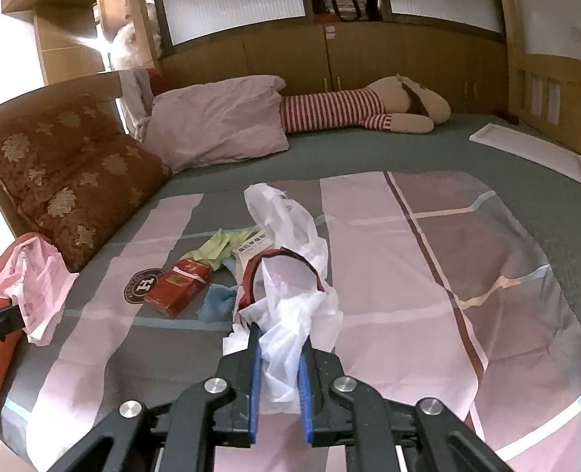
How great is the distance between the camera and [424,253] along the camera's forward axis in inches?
14.97

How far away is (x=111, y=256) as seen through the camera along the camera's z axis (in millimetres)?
499

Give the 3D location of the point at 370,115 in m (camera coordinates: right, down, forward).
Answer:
(0.297, -0.452, 0.952)

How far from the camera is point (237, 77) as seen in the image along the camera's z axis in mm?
1211

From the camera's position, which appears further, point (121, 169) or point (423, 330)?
point (121, 169)

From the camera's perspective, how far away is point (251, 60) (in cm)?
116.9

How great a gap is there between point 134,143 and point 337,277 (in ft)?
2.309

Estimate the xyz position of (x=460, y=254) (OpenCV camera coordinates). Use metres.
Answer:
(0.252, 0.023, 0.364)

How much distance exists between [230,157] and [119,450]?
84.7cm

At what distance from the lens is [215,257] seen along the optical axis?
39.3 cm

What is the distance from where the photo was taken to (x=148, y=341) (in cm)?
31.4

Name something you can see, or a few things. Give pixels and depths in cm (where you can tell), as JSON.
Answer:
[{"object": "round dark coaster", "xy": [144, 285]}, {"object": "white bag", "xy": [289, 292], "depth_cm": 12.2}]

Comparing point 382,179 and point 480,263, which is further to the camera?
point 382,179

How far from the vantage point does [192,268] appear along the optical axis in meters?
0.392

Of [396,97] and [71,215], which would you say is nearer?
[71,215]

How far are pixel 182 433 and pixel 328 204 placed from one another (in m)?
0.503

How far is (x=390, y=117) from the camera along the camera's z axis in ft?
3.009

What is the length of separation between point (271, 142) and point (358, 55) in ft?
2.491
